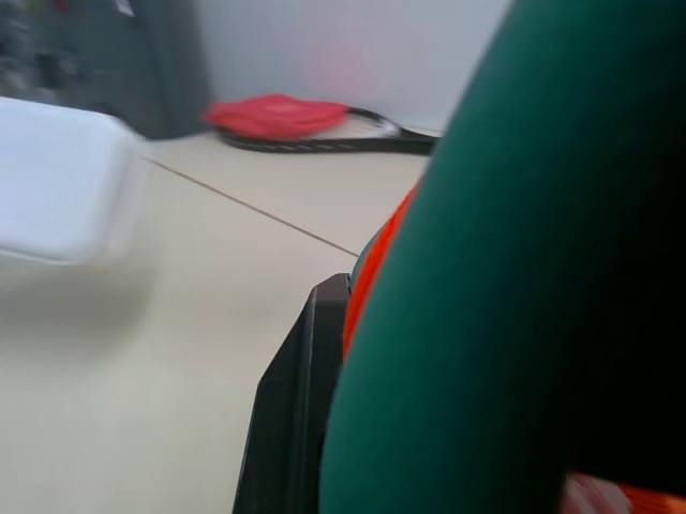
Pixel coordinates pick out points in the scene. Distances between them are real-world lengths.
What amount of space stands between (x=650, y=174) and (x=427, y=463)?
0.045 m

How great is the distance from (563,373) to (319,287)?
56 mm

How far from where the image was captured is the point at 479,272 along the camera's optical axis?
5.4 centimetres

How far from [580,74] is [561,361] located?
3.5cm

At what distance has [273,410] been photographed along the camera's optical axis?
70 mm

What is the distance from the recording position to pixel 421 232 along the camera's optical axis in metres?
0.062

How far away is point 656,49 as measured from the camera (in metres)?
0.049

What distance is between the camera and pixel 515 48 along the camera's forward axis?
0.059 metres

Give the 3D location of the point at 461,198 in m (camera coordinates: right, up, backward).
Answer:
(0.017, 0.008, -0.059)

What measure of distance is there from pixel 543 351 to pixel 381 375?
22 mm

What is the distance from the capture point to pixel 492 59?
6.3 centimetres

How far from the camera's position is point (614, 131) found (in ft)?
0.166

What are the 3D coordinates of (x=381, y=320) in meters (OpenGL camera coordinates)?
(0.006, -0.009, -0.063)

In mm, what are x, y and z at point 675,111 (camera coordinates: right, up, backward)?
(40, 17, -49)

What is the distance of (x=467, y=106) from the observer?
6.4 cm

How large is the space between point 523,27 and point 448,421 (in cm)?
5.5

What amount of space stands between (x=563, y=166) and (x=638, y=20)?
1.8 centimetres

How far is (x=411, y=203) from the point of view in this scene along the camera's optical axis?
68 mm
